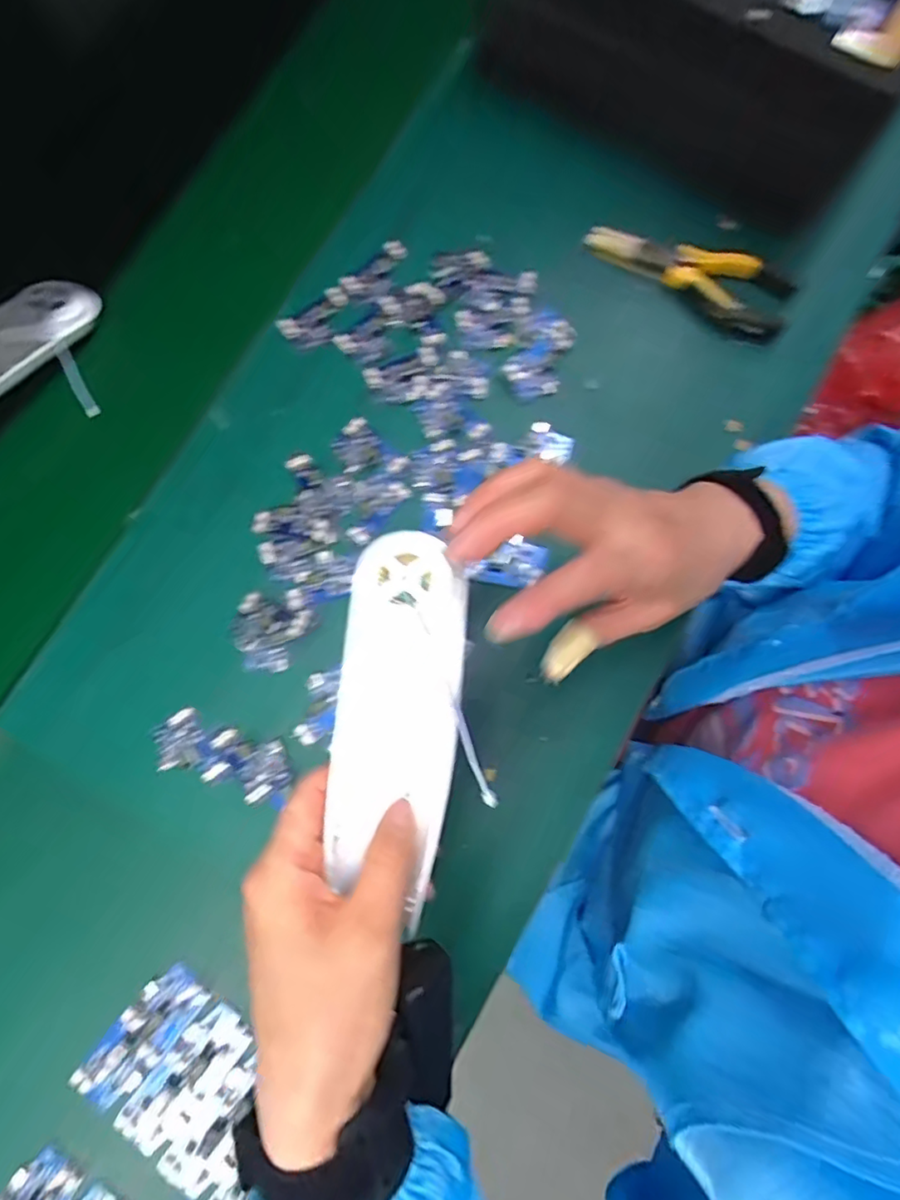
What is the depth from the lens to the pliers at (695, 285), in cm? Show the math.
Edges: (593, 226), (776, 336)
Actual size across the view ~ 16.3 cm
Size in pixels = sqrt((776 - 593)**2 + (336 - 226)**2) = 214 px
Focal length ~ 580 px
Distance = focal length * actual size / size in pixels = 580 * 16.3 / 214 = 44.2 cm
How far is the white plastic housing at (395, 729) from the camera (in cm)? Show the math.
Edges: (390, 534), (347, 894)
Actual size across the view ~ 16.7 cm
Size in pixels = sqrt((390 - 347)**2 + (894 - 534)**2) = 363 px
Distance = focal length * actual size / size in pixels = 580 * 16.7 / 363 = 26.7 cm
